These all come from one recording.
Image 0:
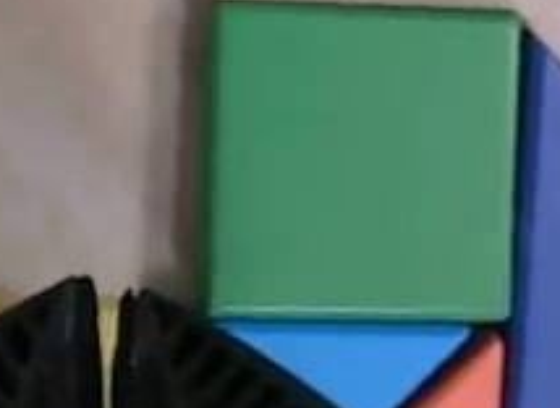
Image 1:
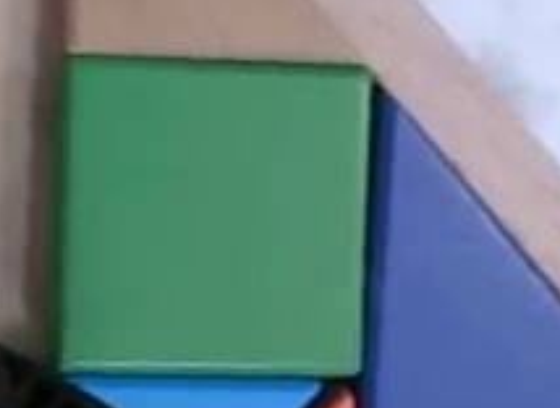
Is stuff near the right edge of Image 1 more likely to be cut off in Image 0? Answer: yes
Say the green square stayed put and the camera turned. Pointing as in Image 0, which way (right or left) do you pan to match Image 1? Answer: right
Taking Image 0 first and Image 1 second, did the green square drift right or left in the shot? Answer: left
